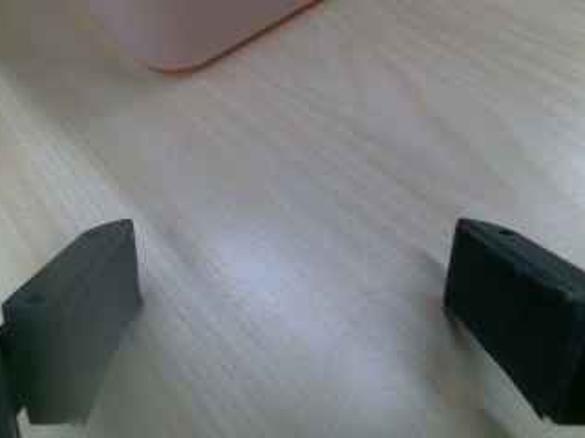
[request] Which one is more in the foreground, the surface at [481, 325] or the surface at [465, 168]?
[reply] surface at [481, 325]
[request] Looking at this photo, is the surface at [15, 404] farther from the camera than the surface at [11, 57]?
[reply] No.
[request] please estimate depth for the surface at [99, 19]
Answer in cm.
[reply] 14
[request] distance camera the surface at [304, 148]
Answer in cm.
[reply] 13
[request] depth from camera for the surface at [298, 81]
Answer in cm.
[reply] 14
